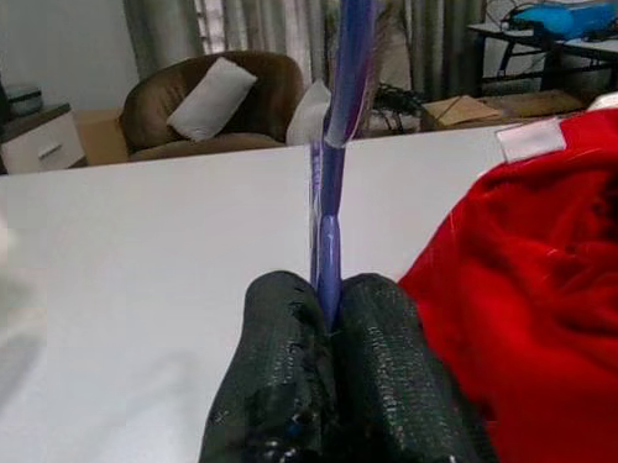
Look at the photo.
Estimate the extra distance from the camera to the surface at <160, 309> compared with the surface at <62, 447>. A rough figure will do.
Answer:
Around 0.11 metres.
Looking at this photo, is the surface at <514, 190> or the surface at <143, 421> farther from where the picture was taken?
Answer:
The surface at <143, 421>.
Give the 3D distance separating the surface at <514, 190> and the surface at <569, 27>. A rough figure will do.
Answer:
Around 1.40 metres.
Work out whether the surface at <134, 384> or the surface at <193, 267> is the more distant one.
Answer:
The surface at <193, 267>.
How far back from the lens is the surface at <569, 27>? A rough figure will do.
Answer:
Around 1.37 metres.
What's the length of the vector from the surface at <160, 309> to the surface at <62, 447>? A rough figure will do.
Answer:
Around 0.12 metres.
